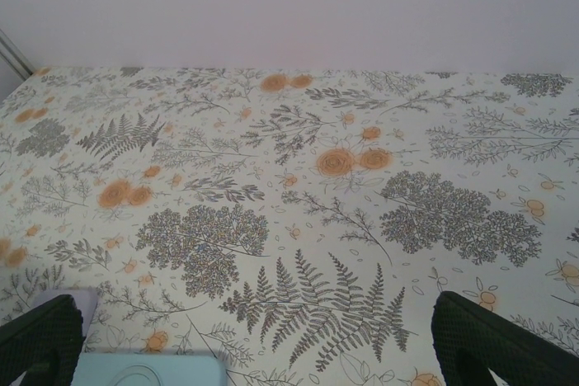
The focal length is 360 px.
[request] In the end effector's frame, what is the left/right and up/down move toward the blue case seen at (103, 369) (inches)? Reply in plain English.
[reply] Just 5.3 inches left and 7.8 inches down.
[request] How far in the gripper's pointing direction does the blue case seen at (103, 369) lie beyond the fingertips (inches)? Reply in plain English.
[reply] I'd say 5.3 inches.
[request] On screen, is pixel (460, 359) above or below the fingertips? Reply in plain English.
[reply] Pixel (460, 359) appears below the fingertips in the 2D image.
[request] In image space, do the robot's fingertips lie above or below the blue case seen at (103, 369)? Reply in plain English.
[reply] The robot's fingertips appear above the blue case seen at (103, 369) in the frame.
